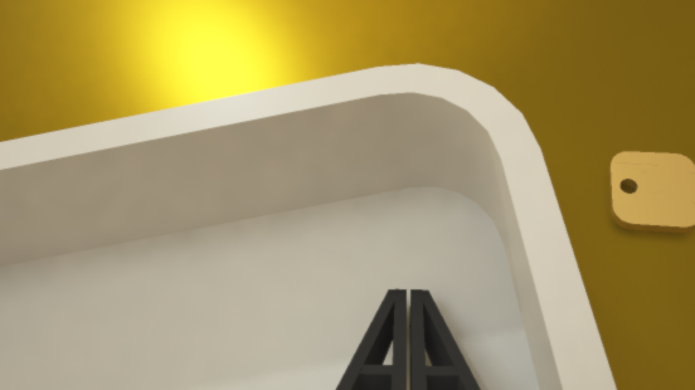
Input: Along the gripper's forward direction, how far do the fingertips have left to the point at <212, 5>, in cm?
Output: 9
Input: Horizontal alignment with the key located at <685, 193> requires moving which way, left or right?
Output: right
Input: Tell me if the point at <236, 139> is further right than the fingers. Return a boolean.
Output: false
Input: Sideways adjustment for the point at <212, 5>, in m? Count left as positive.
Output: 0.07
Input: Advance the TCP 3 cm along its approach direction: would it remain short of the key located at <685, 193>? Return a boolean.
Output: false
